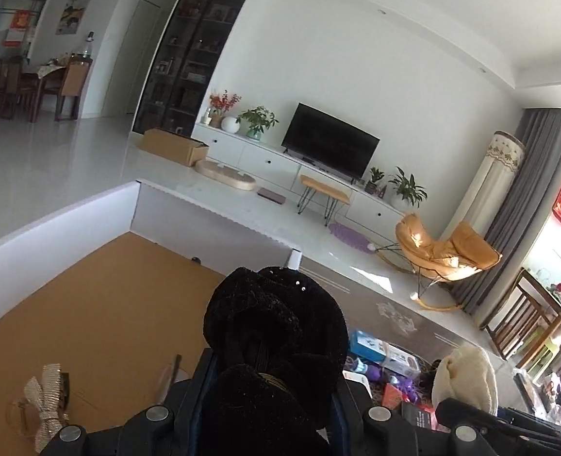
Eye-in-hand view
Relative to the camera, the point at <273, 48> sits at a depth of 286 centimetres.
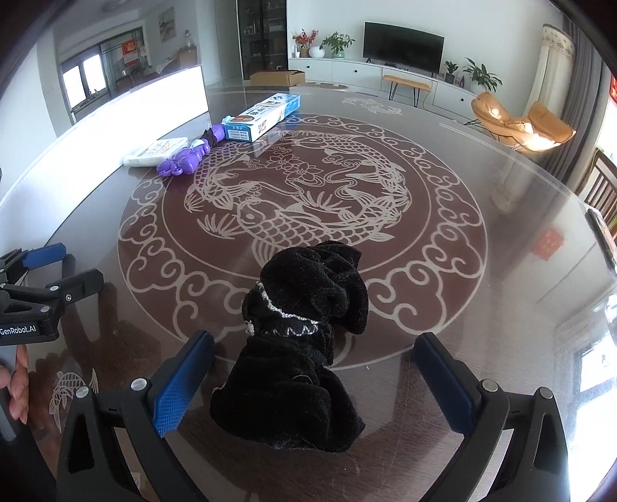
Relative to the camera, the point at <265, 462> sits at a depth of 8 centimetres.
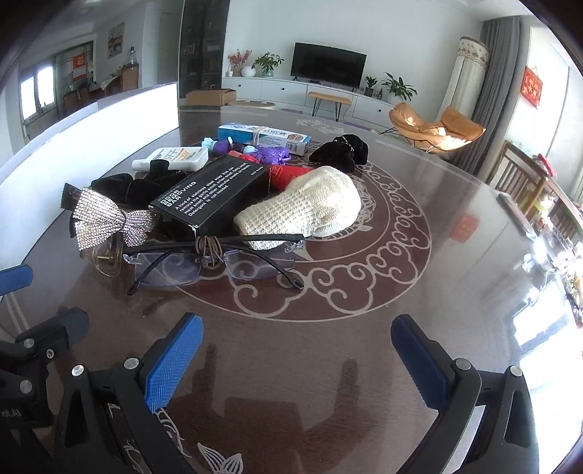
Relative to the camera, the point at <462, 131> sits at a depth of 146 centimetres.
